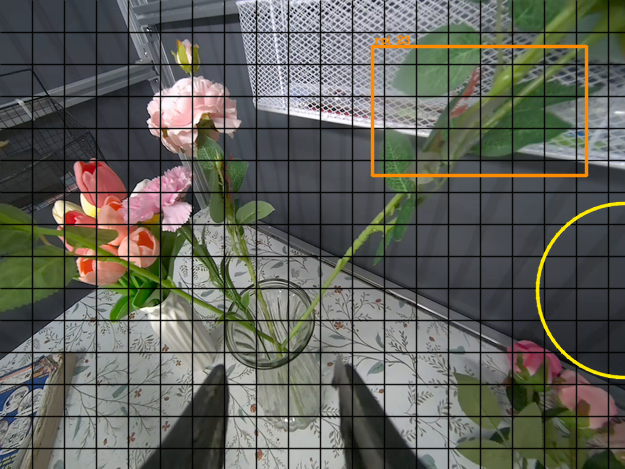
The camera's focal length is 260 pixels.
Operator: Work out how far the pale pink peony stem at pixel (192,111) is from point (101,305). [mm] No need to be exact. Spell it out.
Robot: five hundred fifty-nine millimetres
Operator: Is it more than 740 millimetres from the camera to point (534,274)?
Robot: no
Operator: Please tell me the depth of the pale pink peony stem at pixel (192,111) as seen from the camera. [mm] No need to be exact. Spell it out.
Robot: two hundred thirty-eight millimetres
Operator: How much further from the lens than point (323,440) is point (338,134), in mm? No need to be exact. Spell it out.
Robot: sixty-six millimetres
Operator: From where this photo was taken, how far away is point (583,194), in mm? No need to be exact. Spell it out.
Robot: three hundred eight millimetres
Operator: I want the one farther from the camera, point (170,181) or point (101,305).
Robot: point (101,305)
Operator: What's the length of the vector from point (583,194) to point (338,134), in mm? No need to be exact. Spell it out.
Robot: three hundred three millimetres
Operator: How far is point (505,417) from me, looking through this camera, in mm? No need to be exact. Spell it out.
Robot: three hundred ninety-two millimetres
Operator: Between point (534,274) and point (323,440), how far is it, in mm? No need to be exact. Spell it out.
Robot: three hundred fifty-eight millimetres
